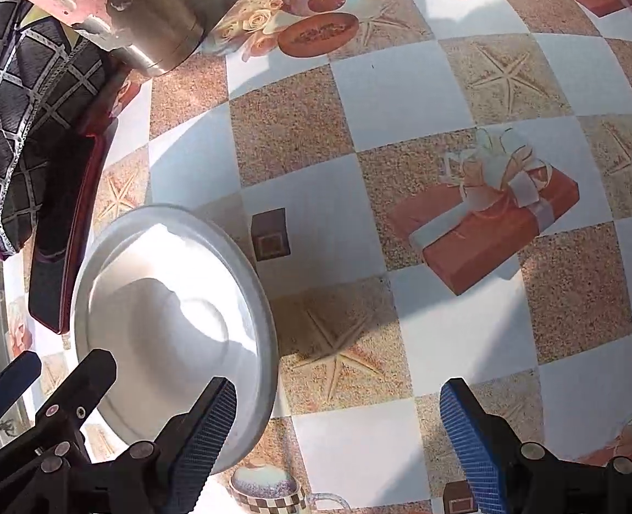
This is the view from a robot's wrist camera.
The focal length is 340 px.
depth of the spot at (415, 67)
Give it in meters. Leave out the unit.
0.17
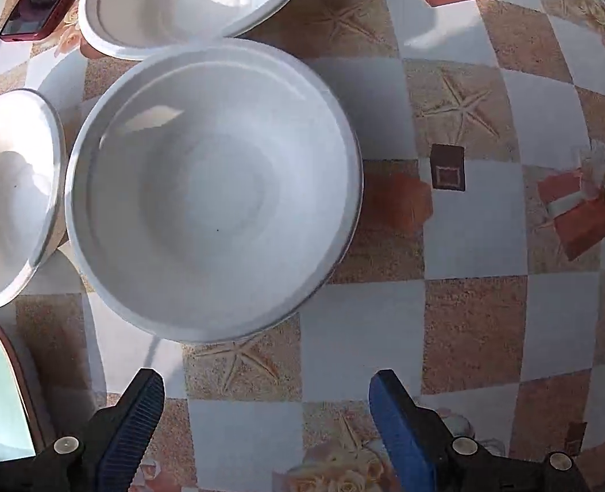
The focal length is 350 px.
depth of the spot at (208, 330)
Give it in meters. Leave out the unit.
0.14
